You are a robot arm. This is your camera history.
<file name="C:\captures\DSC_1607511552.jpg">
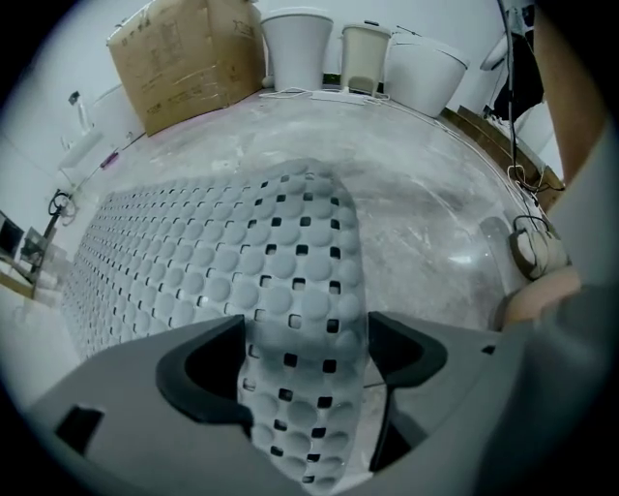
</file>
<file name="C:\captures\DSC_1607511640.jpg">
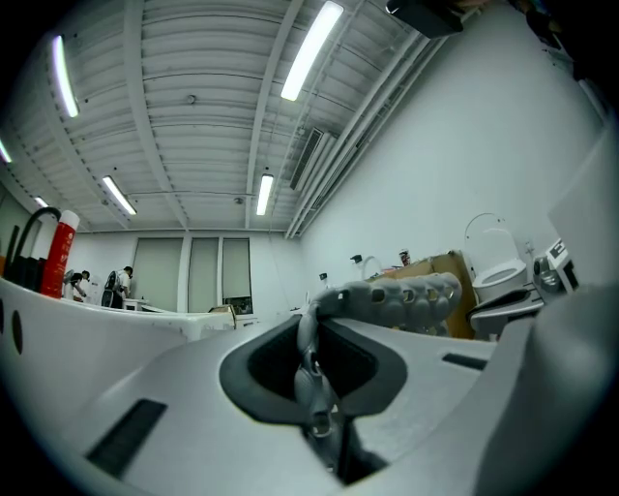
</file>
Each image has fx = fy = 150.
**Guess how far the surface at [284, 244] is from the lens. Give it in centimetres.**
The camera's distance to the surface at [284, 244] comes out to 470.4 centimeters.

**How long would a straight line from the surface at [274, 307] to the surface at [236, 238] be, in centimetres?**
The direct distance between the surface at [274, 307] and the surface at [236, 238] works out to 231.5 centimeters.

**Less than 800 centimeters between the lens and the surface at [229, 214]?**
yes

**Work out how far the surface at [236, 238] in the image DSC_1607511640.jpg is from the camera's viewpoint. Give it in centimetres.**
Measured from the camera, the surface at [236, 238] in the image DSC_1607511640.jpg is 415.7 centimeters away.

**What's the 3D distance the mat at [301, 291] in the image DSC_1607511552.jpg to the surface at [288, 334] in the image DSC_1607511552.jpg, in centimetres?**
From the mat at [301, 291] in the image DSC_1607511552.jpg to the surface at [288, 334] in the image DSC_1607511552.jpg it is 3.4 centimeters.

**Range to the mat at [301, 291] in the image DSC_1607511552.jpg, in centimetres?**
The distance between the lens and the mat at [301, 291] in the image DSC_1607511552.jpg is 11.0 centimeters.

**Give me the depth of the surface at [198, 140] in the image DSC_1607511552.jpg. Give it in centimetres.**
The z-distance from the camera to the surface at [198, 140] in the image DSC_1607511552.jpg is 27.2 centimeters.

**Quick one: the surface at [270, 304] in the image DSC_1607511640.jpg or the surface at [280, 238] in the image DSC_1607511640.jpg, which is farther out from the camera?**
Of the two, the surface at [280, 238] in the image DSC_1607511640.jpg and the surface at [270, 304] in the image DSC_1607511640.jpg, the farther is the surface at [280, 238] in the image DSC_1607511640.jpg.

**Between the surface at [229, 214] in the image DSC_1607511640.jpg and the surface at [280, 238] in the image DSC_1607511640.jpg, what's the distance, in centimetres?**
distance from the surface at [229, 214] in the image DSC_1607511640.jpg to the surface at [280, 238] in the image DSC_1607511640.jpg is roughly 177.3 centimeters

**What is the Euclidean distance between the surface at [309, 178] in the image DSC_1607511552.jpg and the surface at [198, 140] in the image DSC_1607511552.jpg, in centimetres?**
The vector from the surface at [309, 178] in the image DSC_1607511552.jpg to the surface at [198, 140] in the image DSC_1607511552.jpg has a length of 35.8 centimeters.

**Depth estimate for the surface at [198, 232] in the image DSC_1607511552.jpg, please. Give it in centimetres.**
The depth of the surface at [198, 232] in the image DSC_1607511552.jpg is 13.7 centimeters.

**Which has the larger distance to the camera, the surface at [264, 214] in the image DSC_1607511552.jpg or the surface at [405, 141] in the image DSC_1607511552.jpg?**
Given the surface at [264, 214] in the image DSC_1607511552.jpg and the surface at [405, 141] in the image DSC_1607511552.jpg, the farther one from the lens is the surface at [405, 141] in the image DSC_1607511552.jpg.

